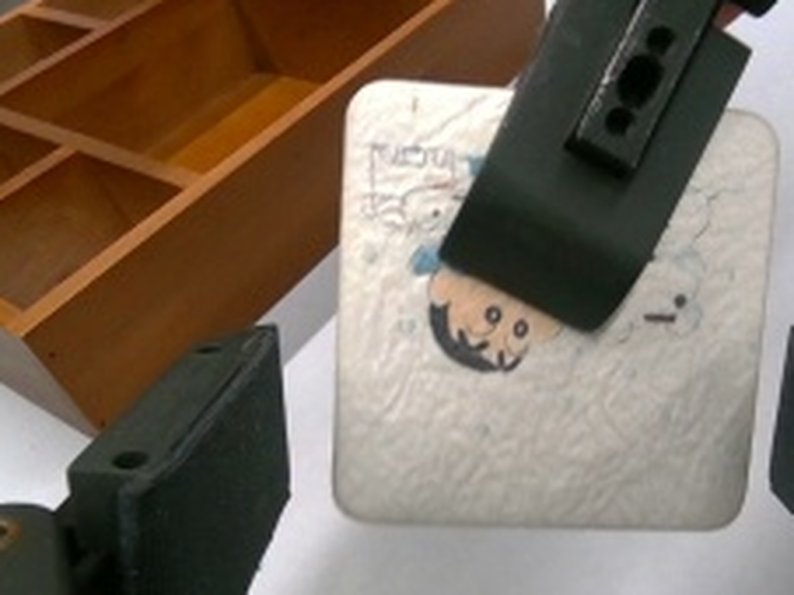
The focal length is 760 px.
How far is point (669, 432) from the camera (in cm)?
10.3
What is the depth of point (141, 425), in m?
0.07
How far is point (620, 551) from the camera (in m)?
0.18
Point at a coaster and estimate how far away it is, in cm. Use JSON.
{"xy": [522, 421], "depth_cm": 10.3}
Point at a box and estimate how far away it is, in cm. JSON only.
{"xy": [64, 190], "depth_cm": 24.3}
